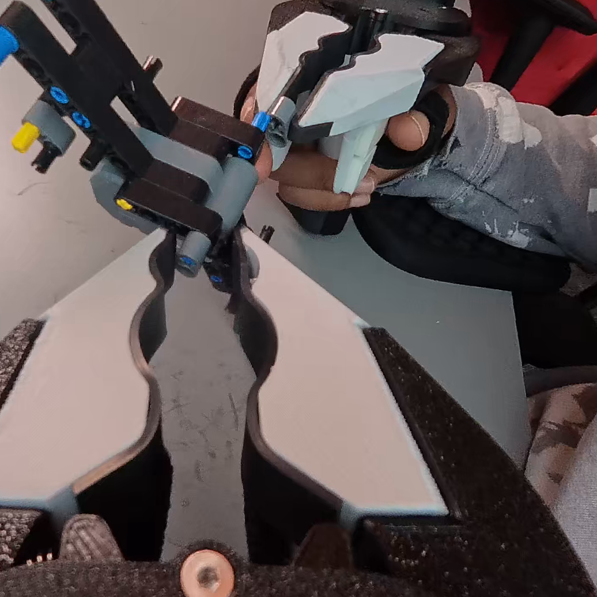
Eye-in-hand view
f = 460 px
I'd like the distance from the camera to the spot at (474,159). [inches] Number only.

12.4

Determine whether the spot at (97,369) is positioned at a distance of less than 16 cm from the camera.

Yep

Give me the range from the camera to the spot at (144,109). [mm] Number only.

125

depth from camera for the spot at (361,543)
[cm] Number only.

6.7

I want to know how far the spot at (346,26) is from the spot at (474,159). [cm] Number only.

14.0

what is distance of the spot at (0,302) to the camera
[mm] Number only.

197

